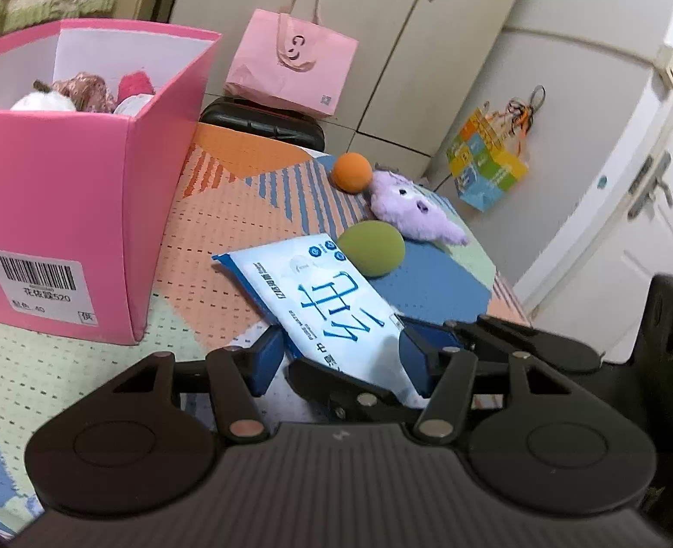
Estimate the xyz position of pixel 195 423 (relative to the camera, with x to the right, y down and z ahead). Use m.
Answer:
(-0.030, 0.032, 0.058)

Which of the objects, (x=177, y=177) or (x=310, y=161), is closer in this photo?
(x=177, y=177)

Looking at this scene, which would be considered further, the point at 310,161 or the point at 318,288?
the point at 310,161

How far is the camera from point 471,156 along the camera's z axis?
2.707ft

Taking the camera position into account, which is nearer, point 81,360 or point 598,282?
point 81,360

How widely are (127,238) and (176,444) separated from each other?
0.067m

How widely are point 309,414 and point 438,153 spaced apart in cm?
122.4

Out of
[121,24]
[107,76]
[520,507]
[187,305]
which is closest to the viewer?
[520,507]

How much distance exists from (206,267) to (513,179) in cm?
83.2

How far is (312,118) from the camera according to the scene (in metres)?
0.869

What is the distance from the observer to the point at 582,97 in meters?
0.555

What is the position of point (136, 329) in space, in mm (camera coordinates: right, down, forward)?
(-88, 25, 122)

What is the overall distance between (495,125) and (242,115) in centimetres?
68.7

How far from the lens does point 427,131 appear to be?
3.568 ft

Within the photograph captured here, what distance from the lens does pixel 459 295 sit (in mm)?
270

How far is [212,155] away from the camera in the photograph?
0.278 meters

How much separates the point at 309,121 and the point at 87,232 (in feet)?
2.892

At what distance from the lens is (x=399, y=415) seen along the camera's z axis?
10.1cm

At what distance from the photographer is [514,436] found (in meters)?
0.052

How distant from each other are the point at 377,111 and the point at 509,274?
681mm

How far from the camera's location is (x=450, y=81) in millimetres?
945

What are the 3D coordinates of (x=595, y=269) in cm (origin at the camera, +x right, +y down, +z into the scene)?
(72.6, -0.3, 69.0)

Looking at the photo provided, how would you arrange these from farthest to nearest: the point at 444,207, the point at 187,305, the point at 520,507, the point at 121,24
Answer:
the point at 444,207, the point at 121,24, the point at 187,305, the point at 520,507
